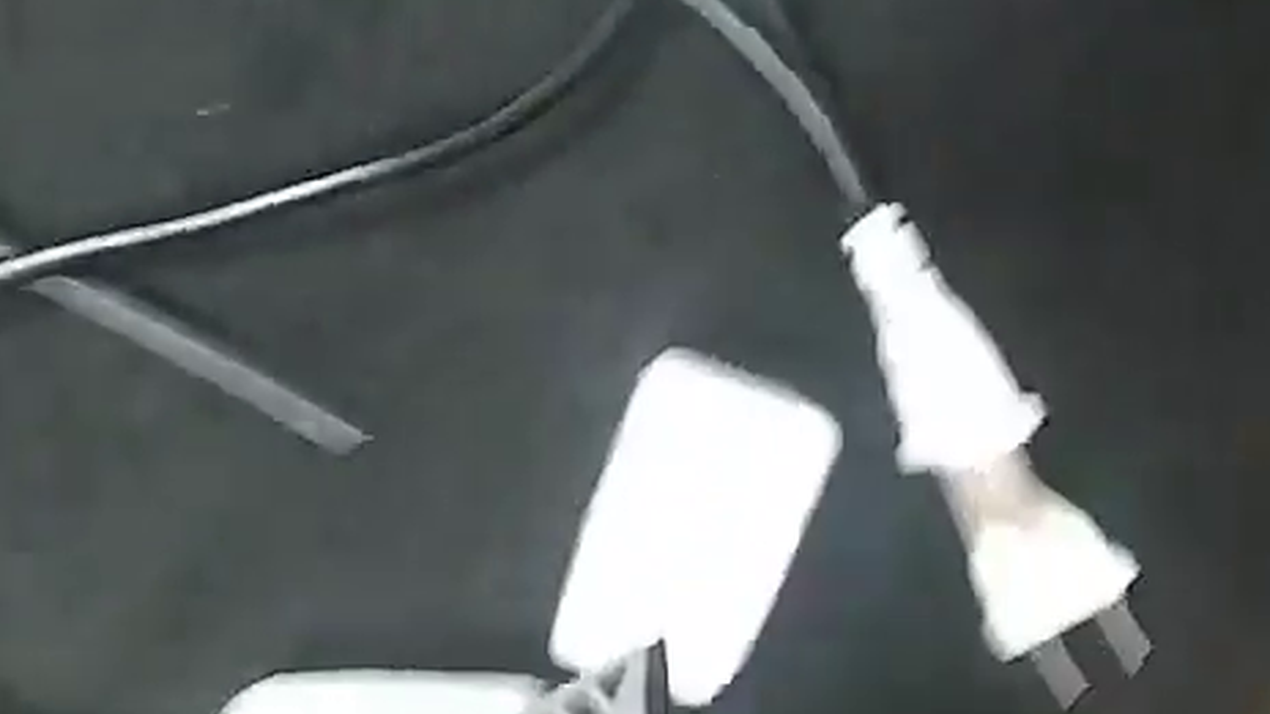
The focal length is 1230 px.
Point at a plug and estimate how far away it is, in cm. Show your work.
Location: (1044, 570)
Endpoints: (868, 215), (1074, 629)
Size in pixels = sqrt((1074 - 868)^2 + (629 - 215)^2) = 462 px
True size: about 8.2 cm
Distance = focal length * true size / size in pixels = 1230 * 8.2 / 462 = 21.8 cm
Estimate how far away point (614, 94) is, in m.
0.20
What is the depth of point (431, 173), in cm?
19.8
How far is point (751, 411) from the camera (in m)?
0.21
